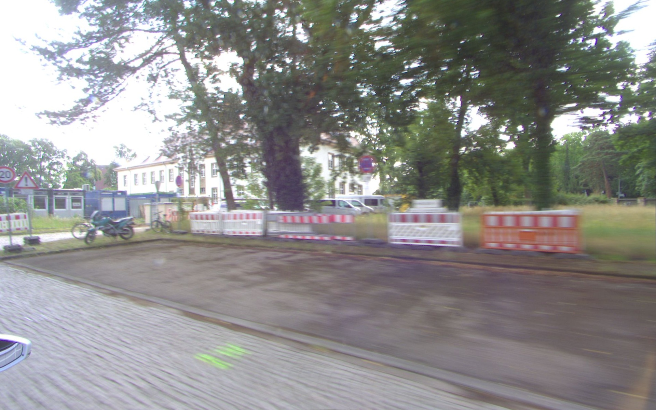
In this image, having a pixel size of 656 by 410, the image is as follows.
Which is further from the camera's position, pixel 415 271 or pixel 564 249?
pixel 564 249

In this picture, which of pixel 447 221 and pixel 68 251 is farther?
pixel 68 251

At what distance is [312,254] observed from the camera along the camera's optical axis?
33.9ft

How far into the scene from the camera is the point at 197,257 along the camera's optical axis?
1017 centimetres

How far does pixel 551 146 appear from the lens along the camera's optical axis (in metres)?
8.73

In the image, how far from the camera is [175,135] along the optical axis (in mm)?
22922

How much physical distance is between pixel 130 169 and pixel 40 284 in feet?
226

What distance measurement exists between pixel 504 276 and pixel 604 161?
8840 centimetres

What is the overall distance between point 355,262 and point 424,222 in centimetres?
272

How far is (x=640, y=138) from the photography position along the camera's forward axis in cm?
4183

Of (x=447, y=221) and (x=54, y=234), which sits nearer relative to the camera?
(x=447, y=221)

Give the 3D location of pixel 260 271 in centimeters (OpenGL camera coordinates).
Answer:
(-161, -137, -798)

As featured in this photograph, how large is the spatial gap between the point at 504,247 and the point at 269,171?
1154cm

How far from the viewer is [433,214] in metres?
9.88

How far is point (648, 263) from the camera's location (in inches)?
289

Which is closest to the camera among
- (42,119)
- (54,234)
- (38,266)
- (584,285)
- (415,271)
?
(584,285)

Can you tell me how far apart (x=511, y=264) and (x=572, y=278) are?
128cm

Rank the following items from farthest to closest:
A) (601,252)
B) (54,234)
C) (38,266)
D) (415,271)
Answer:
(54,234) → (38,266) → (601,252) → (415,271)

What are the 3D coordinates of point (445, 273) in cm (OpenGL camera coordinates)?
(254, -130, -728)

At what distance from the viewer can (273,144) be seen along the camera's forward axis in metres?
16.9

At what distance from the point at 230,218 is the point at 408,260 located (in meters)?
9.13

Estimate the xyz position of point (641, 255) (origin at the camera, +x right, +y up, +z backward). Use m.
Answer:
(7.24, -0.97, -7.75)

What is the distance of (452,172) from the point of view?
32.9 meters
